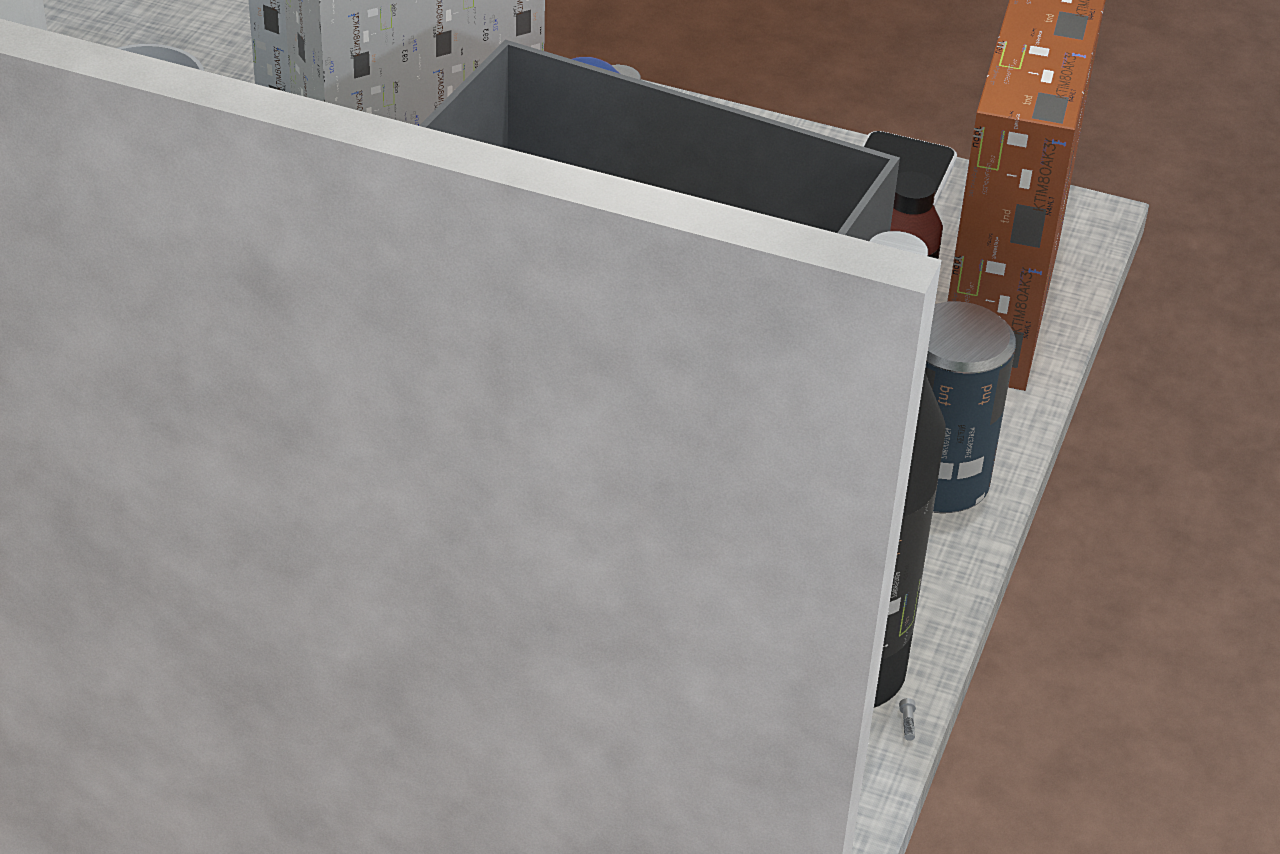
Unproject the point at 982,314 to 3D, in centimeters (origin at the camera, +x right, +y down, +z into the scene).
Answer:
(20.6, -6.8, 146.8)

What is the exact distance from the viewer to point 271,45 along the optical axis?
1.740 metres

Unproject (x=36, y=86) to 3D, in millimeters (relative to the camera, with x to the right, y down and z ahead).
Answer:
(-222, -125, 898)

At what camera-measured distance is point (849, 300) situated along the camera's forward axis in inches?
32.31

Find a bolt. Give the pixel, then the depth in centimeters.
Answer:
(908, 718), 137.4 centimeters

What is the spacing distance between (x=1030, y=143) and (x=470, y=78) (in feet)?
1.122

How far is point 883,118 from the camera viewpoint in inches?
124.27

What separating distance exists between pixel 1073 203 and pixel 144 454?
36.91 inches

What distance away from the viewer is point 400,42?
1.593 metres

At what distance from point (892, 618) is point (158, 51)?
0.728 m

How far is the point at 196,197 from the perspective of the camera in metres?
0.903

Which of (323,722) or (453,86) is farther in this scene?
(453,86)

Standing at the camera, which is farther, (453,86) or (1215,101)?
(1215,101)

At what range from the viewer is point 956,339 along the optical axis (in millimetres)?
1449

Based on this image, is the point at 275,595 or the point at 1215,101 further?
the point at 1215,101

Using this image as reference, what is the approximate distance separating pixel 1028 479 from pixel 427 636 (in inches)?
24.72

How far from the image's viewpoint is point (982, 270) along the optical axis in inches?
61.09

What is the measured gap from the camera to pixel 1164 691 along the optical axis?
241.5cm
